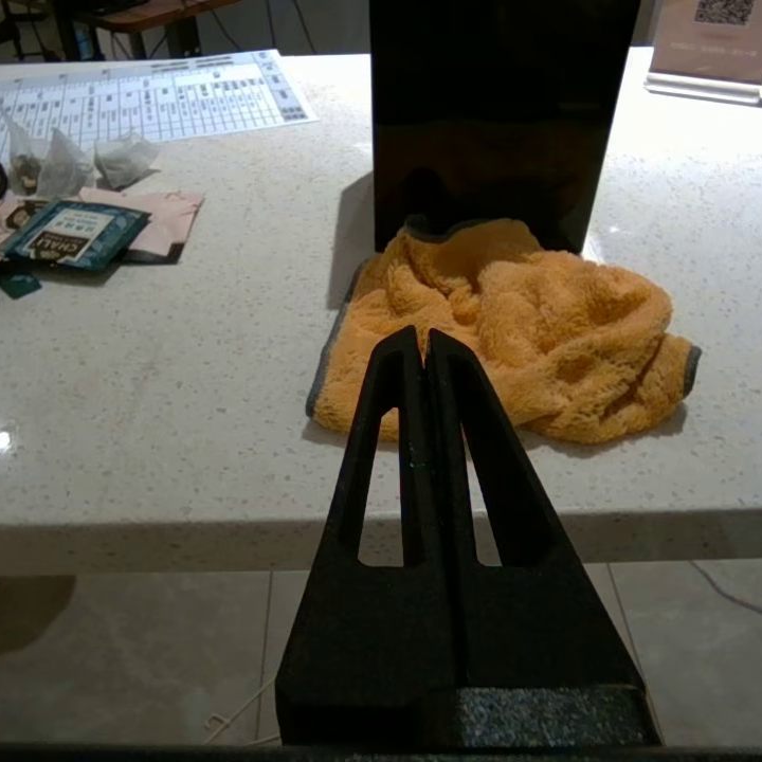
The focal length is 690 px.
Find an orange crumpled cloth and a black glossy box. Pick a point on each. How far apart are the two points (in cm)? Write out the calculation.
Orange crumpled cloth: at (521, 322), depth: about 35.2 cm
Black glossy box: at (500, 118), depth: about 38.0 cm
Difference in the image plane: about 11.6 cm
Depth difference = 38.0 - 35.2 = 2.8 cm
Total distance = sqrt(difference in the image plane^2 + depth difference^2) = sqrt(11.6^2 + 2.8^2) = 11.9 cm
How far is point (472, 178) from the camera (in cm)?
40.5
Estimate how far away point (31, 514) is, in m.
0.294
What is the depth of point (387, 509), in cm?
28.2
